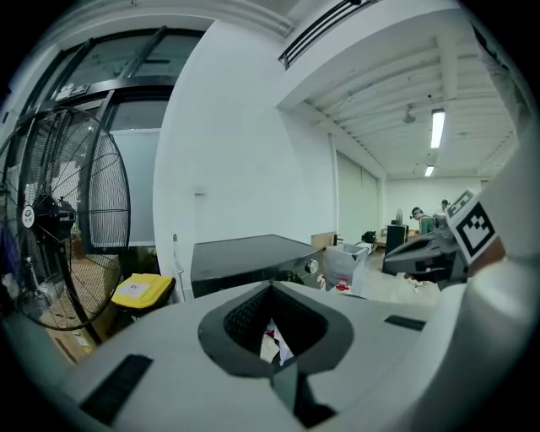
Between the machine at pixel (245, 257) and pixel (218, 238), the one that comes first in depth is the machine at pixel (245, 257).
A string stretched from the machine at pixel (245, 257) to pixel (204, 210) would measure 69 centimetres.
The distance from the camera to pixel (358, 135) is 210 centimetres.
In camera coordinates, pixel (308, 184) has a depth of 162 centimetres.
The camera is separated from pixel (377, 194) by 395 centimetres.
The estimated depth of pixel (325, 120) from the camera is 173 centimetres.
